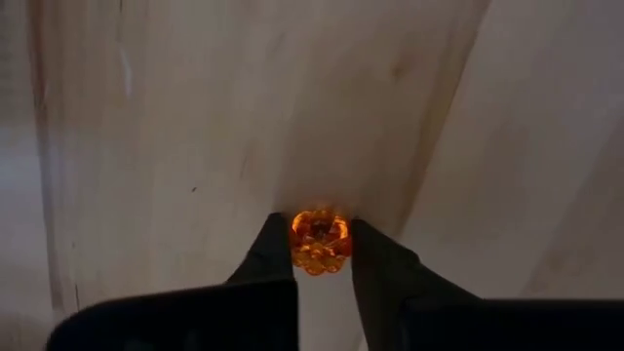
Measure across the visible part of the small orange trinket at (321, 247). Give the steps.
Real size: about 2.2 cm
Edge pixels: (317, 208), (324, 273)
Apparent size = sqrt((324 - 317)^2 + (273 - 208)^2) = 65 px
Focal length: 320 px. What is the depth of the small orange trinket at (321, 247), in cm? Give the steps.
Depth = focal length * real size / apparent size = 320 * 2.2 / 65 = 10.8 cm
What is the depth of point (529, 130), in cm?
9.7
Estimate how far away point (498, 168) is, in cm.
10.2
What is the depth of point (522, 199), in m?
0.10
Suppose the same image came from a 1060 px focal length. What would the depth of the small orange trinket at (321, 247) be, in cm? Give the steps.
Depth = focal length * real size / apparent size = 1060 * 2.2 / 65 = 35.9 cm
